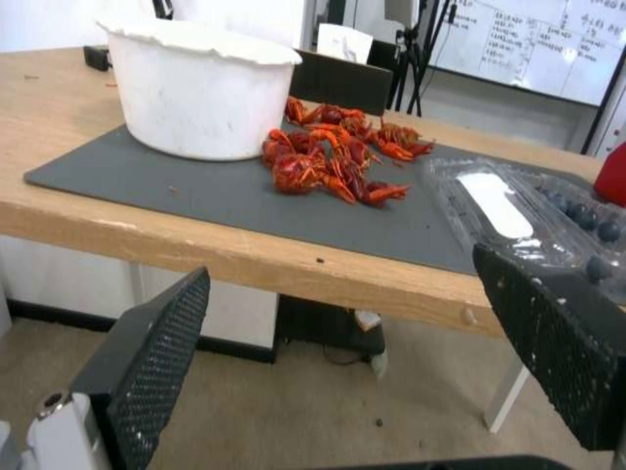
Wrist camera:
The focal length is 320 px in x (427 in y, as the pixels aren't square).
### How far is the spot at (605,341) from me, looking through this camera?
In this image, the depth of the spot at (605,341) is roughly 66 mm.

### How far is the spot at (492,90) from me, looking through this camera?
In this image, the depth of the spot at (492,90) is roughly 2659 mm.

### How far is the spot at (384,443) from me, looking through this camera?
In this image, the depth of the spot at (384,443) is roughly 1036 mm.

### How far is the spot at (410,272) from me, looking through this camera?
In this image, the depth of the spot at (410,272) is roughly 272 mm.

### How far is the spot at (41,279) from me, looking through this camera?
In this image, the depth of the spot at (41,279) is roughly 1124 mm.

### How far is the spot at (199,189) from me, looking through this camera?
In this image, the depth of the spot at (199,189) is roughly 325 mm.

